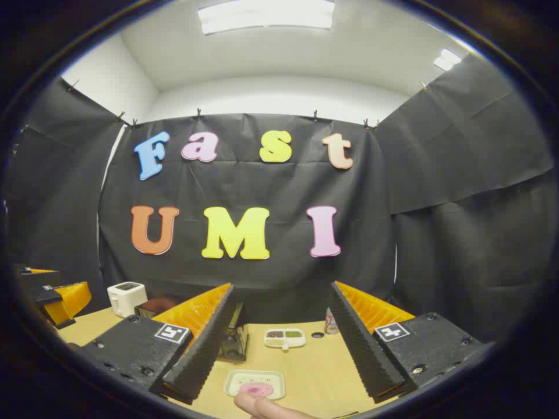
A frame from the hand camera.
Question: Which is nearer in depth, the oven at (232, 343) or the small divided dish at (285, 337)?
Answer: The oven is closest.

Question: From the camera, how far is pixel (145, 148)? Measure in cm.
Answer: Close to 97.0 cm.

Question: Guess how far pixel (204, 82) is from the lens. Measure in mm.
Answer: Roughly 1792 mm.

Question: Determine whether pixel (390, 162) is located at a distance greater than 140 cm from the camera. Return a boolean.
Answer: false

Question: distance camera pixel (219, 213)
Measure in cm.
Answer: I'd estimate 96.0 cm.

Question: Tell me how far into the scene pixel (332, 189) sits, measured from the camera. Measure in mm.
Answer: 1069 mm from the camera.

